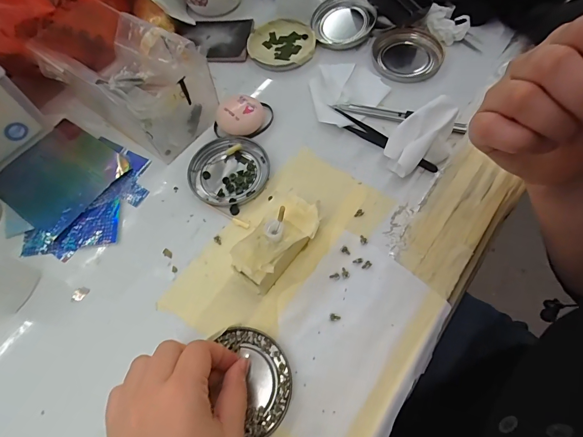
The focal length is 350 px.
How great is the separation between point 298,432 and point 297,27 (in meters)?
0.43

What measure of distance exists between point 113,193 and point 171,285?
117 mm

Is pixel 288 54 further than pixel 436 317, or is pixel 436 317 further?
pixel 288 54

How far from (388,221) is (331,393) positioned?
5.95 inches

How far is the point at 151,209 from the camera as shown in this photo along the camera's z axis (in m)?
0.34

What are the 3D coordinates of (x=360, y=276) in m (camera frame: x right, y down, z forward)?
(0.058, 0.049, 0.292)

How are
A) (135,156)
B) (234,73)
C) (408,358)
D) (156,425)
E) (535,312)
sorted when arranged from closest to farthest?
(156,425)
(408,358)
(135,156)
(234,73)
(535,312)

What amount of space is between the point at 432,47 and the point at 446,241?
24.4cm

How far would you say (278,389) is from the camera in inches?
10.11

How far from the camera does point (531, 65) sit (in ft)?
0.56

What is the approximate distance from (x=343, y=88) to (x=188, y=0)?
244mm

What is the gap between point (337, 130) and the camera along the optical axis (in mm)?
355

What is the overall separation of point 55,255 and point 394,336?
310 mm

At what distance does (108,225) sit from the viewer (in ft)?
1.08

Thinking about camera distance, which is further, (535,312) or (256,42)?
(535,312)

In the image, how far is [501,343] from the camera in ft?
1.35

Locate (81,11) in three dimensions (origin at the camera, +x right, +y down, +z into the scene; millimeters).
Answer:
(-228, -225, 377)

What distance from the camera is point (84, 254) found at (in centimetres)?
32.2

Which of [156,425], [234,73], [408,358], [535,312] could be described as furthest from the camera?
[535,312]

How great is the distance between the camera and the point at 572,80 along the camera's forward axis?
0.15 meters

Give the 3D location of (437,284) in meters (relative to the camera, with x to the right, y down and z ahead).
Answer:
(0.120, 0.054, 0.285)

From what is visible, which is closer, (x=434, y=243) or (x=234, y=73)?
(x=434, y=243)

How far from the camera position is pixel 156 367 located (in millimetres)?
219
